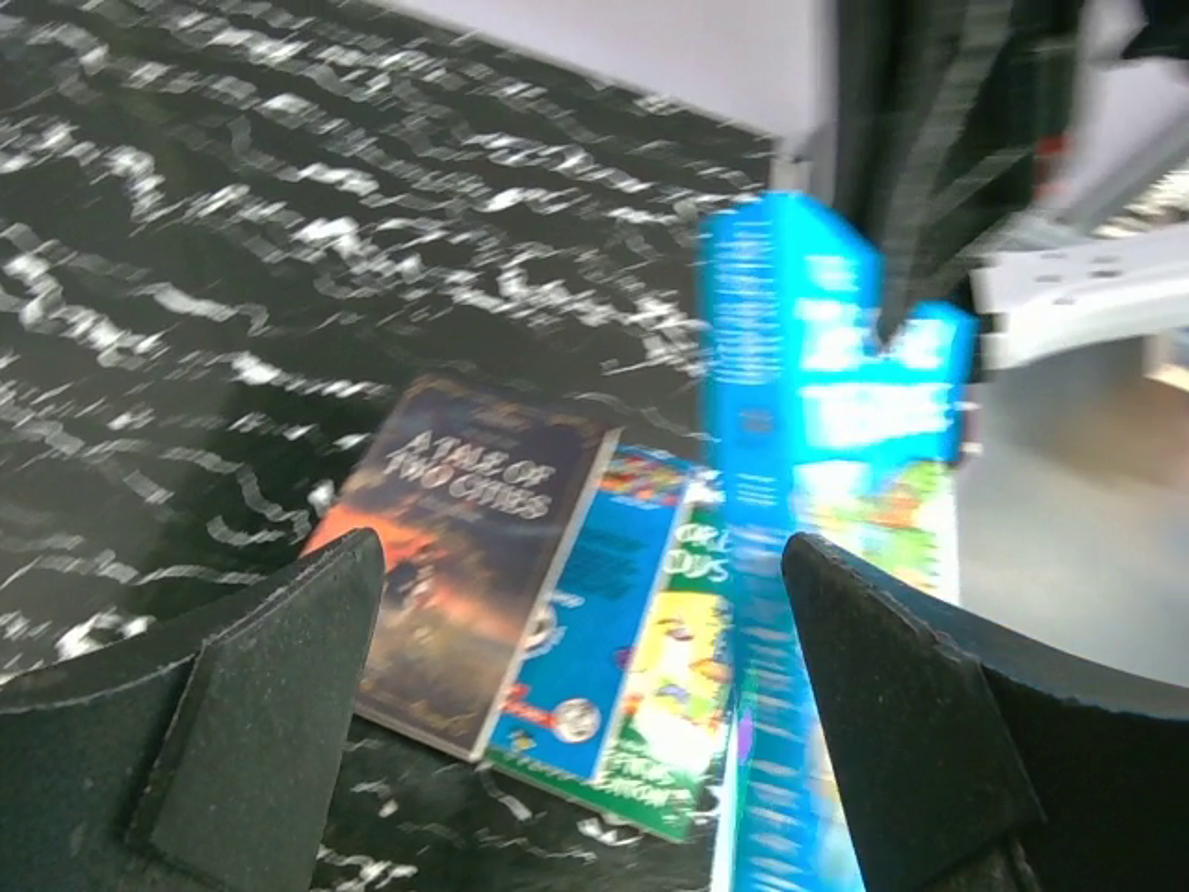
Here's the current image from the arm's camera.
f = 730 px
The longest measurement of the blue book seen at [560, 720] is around 19.7 cm.
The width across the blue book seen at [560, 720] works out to 5.4 cm.
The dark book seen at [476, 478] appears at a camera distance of 44.7 cm.
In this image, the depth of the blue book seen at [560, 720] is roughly 39.1 cm.
